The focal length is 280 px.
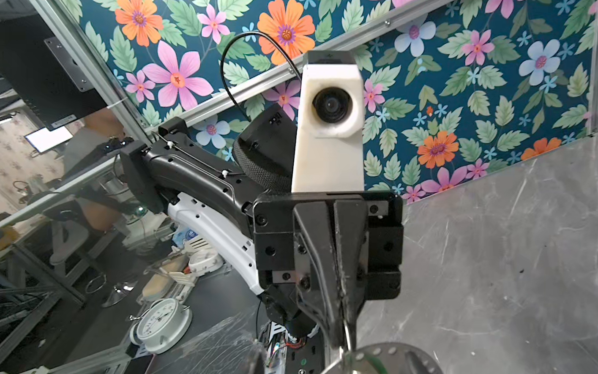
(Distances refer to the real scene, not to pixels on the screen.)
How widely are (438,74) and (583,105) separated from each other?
37.7cm

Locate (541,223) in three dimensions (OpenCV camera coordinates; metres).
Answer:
(0.452, 0.064, 0.482)

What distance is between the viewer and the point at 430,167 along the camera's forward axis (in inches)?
28.87

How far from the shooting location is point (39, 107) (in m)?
0.721

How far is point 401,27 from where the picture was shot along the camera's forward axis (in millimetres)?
601

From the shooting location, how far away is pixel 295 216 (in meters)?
0.168

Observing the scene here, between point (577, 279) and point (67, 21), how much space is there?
99.5 cm

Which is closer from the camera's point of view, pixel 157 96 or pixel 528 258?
pixel 528 258

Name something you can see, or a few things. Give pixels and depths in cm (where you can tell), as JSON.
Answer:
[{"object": "clock", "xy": [160, 325], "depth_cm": 68.5}, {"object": "small silver ring", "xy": [349, 345]}, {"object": "grey hoop", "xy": [382, 348]}]

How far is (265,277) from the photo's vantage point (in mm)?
198

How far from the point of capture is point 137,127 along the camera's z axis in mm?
701

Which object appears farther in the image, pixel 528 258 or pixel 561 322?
pixel 528 258

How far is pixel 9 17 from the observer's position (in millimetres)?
687

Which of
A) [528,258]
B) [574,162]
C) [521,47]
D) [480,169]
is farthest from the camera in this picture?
[480,169]

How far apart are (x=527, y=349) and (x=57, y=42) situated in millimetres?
1077

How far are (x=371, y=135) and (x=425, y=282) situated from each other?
359 millimetres

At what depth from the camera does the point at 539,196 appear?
53.4cm

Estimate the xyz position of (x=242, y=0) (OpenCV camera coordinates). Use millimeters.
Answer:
(-107, -346, 601)
